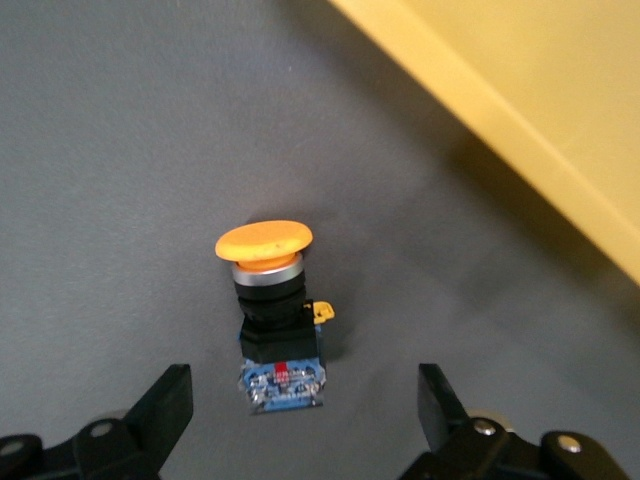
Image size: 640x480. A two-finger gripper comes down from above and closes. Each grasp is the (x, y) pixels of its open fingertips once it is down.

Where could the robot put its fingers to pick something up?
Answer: [[218, 314], [354, 298]]

